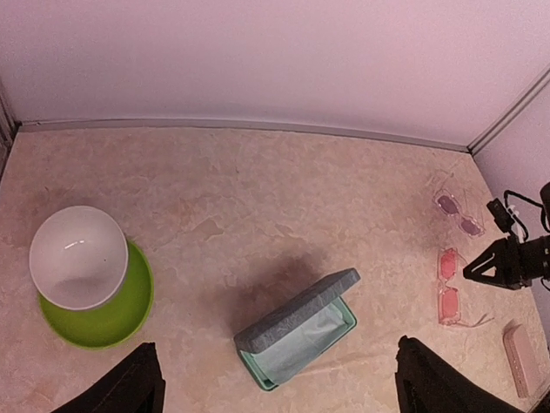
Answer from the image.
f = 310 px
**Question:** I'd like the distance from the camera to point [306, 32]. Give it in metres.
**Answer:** 0.414 m.

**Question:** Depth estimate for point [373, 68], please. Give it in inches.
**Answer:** The depth is 19.8 in.

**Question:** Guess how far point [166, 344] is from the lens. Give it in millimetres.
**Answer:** Its depth is about 326 mm.

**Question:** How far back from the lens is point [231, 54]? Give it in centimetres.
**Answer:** Looks like 42.3 cm.

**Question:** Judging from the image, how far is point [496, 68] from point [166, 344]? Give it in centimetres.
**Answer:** ~83.0 cm

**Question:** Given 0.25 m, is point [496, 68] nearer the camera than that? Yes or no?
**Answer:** No

